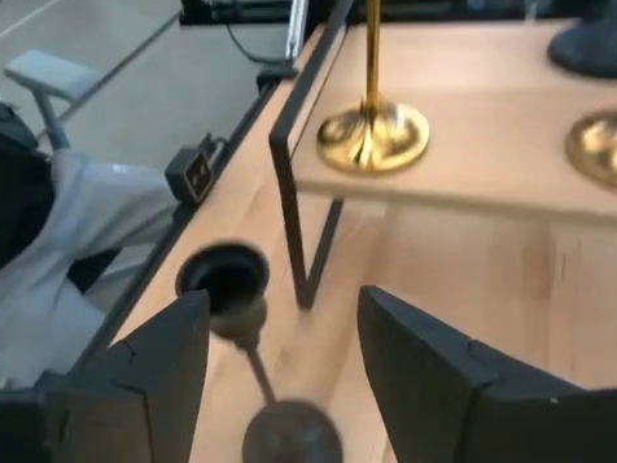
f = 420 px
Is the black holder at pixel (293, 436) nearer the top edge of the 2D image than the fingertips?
no
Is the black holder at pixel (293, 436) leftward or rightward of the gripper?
right
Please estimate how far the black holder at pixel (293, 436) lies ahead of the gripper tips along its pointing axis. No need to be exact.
around 12 cm
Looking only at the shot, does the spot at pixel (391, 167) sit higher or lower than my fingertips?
higher
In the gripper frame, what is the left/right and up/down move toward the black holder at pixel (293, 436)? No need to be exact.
2 cm right, 17 cm down
